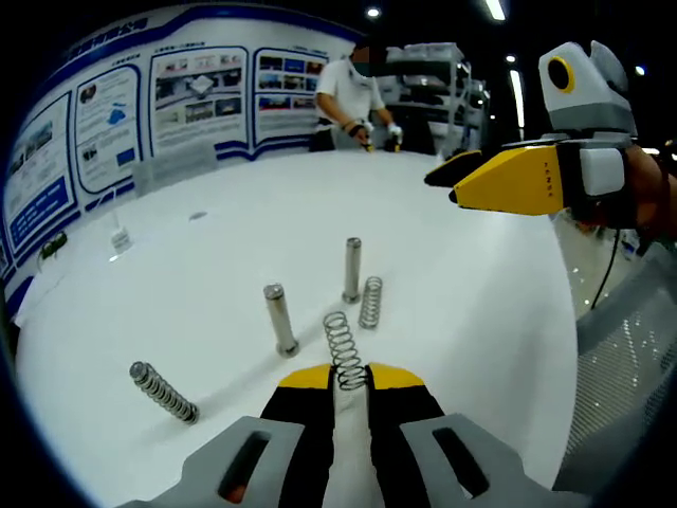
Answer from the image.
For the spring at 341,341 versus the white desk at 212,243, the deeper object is the white desk.
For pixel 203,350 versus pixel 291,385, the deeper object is pixel 203,350.
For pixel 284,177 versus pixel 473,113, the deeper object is pixel 473,113.
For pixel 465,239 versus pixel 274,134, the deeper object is pixel 274,134.
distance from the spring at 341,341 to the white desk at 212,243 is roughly 9.3 inches
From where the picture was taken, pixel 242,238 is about 11.6 inches away.
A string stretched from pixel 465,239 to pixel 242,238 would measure 13.1 inches.
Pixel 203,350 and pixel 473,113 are 152.4 inches apart.
